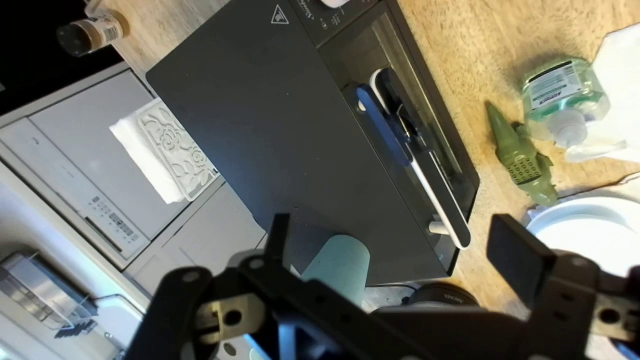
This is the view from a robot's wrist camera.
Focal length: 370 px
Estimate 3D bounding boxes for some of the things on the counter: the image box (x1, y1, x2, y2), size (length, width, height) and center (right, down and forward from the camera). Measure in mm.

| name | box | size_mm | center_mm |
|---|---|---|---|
| green soap bottle | [521, 57, 610, 148] | [67, 42, 134] | [246, -82, 375] |

